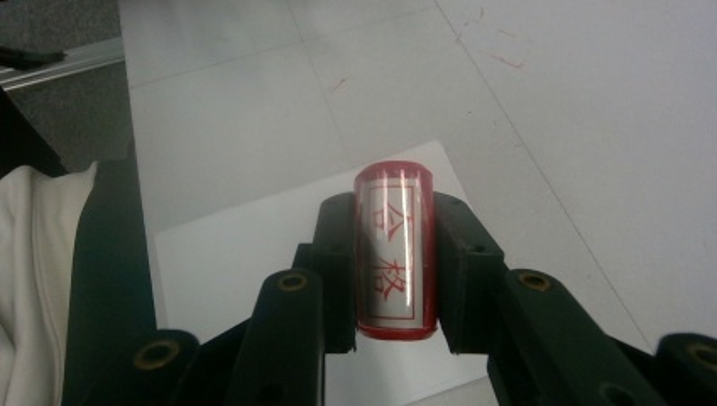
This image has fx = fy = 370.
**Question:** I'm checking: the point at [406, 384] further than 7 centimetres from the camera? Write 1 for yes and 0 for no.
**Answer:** 1

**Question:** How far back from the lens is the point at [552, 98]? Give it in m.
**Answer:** Around 0.209 metres.

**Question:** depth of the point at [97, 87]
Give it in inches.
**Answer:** Looks like 34.6 inches.

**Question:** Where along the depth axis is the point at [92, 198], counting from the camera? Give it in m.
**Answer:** 0.245 metres from the camera.

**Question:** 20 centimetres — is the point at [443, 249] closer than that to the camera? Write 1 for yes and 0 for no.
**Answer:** 1

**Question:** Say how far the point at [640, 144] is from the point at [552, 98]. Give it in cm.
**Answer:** I'd say 5.1 centimetres.

